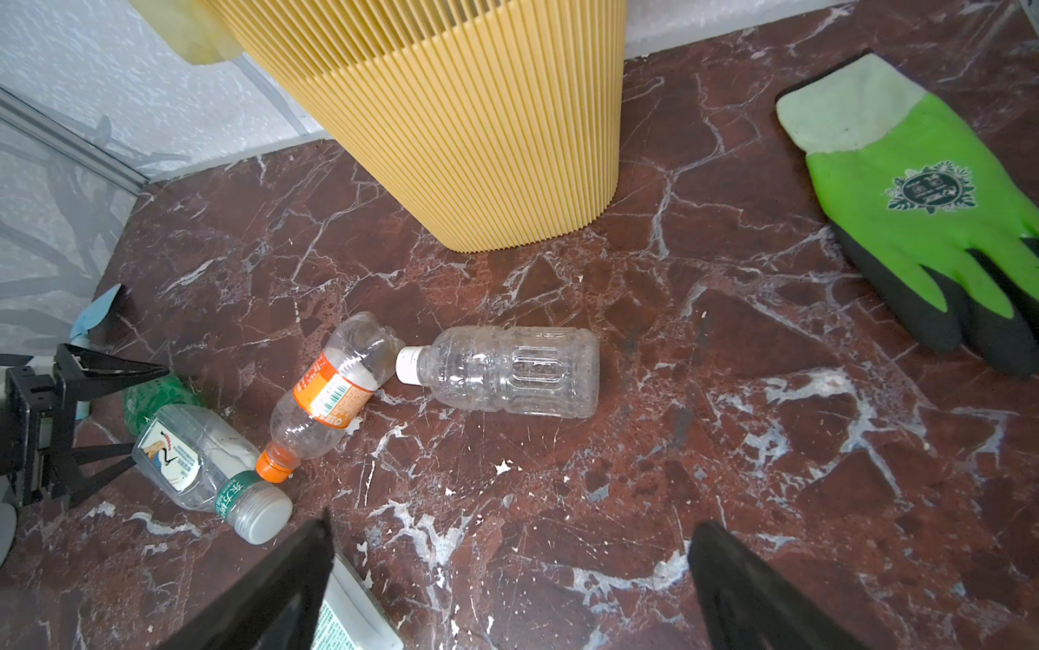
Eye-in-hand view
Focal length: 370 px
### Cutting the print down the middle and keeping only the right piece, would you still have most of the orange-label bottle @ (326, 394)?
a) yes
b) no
b

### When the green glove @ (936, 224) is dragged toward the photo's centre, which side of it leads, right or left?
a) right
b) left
b

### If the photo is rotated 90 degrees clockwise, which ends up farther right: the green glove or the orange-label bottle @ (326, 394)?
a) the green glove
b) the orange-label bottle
a

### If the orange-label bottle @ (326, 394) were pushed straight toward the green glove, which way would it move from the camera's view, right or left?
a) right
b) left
a

